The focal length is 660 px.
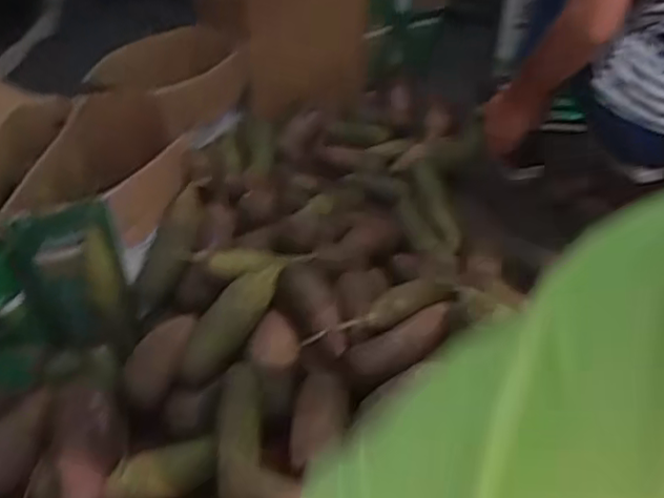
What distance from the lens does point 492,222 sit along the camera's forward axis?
4.658ft

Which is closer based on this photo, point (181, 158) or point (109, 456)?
point (109, 456)

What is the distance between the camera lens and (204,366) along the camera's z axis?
0.87m

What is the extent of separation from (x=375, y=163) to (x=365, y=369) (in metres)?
0.69

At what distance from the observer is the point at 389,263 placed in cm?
112.5

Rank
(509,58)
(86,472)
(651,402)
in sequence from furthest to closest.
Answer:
1. (509,58)
2. (86,472)
3. (651,402)

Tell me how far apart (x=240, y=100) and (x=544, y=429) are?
149.2 centimetres

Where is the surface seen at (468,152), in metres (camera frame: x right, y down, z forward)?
(0.271, -0.192, 1.335)

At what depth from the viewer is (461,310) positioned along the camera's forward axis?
91.9 centimetres

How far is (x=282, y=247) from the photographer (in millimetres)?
1028

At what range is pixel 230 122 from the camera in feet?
4.40

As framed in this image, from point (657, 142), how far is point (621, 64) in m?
0.13

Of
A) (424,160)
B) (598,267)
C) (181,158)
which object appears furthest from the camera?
(424,160)

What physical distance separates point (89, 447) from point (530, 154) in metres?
0.97

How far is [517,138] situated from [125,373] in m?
0.84

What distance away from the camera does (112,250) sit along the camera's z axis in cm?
89.0

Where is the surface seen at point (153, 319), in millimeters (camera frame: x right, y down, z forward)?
(-264, 105, 966)

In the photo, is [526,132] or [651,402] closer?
[651,402]

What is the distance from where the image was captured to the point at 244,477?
2.253ft

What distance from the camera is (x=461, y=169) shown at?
4.469 feet

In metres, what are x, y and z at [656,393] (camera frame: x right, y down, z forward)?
(0.061, 0.027, 0.127)

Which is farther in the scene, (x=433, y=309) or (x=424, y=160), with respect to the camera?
(x=424, y=160)

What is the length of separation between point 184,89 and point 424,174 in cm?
51.2
